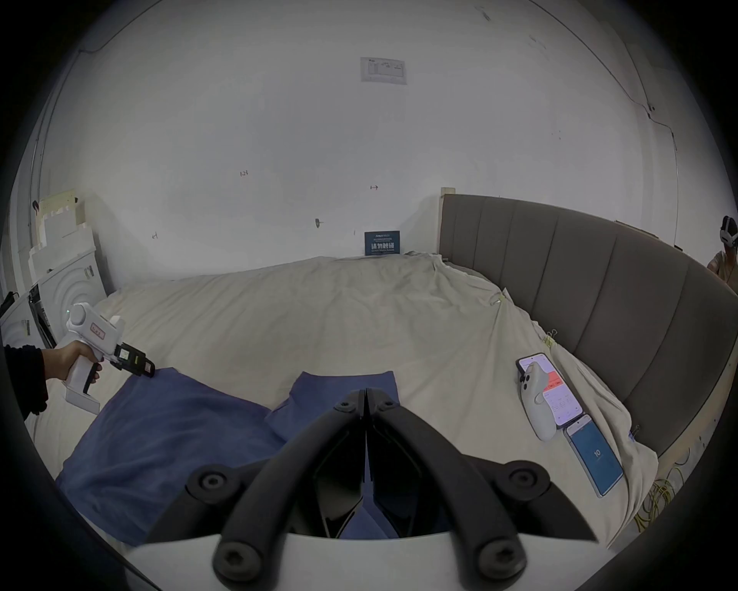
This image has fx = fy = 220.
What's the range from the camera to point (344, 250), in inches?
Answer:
Approximately 41.7in.
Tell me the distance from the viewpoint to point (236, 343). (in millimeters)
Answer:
It's about 441mm away.
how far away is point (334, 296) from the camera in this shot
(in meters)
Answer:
About 0.638m.
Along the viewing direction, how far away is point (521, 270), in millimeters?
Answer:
It's 487mm away.
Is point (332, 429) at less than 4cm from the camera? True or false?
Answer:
False
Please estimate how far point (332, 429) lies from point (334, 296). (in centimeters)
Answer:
That's roughly 57.7cm.
